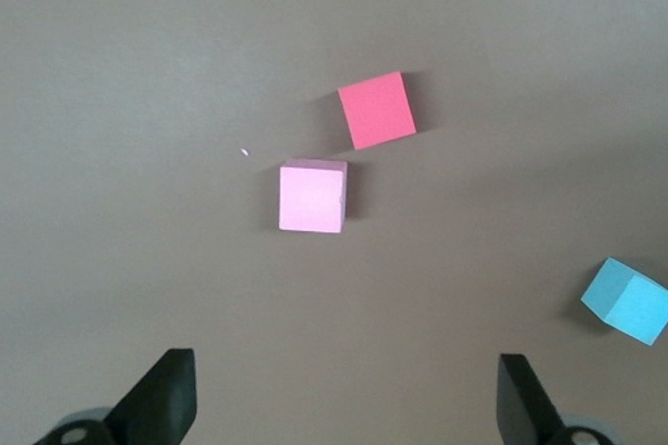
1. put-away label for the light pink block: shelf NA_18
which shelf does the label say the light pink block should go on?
the label says it goes on shelf NA_18.
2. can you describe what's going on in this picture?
three blocks are sitting on a plain grey-brown surface: a pinkish red one, a light pink one and a light blue one over at the right edge. two dark gripper fingers poke in from the bottom of the view.
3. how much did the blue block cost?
i can't tell what the blue block cost from a photo.
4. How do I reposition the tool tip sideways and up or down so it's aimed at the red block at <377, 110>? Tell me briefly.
0.8 centimetres to the right and 10.3 centimetres up should do it.
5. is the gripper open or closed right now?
open, jaws apart
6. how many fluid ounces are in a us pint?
there are 16 us fluid ounces in a us pint.
